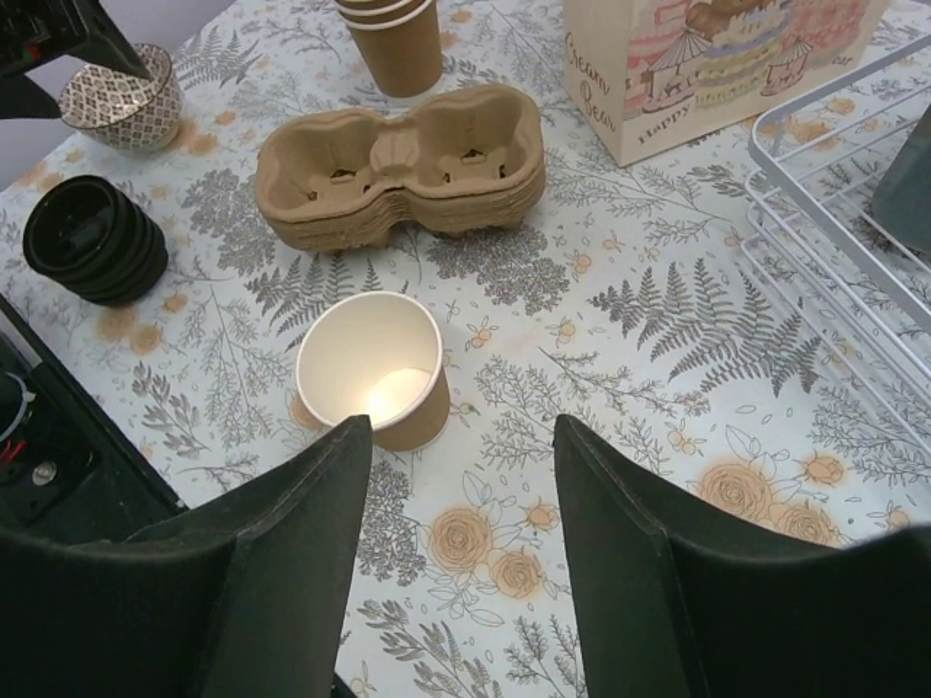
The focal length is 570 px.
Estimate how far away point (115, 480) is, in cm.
42.9
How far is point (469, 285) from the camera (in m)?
0.446
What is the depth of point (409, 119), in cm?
43.2
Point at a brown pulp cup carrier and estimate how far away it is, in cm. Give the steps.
Pixel: (454, 166)
Opposite edges: (256, 189), (543, 150)
Span in pixels = sqrt((543 - 256)**2 + (189 - 150)**2) = 290 px
Real span ~ 21.1 cm
Depth = focal length * real span / span in pixels = 570 * 21.1 / 290 = 41.5 cm
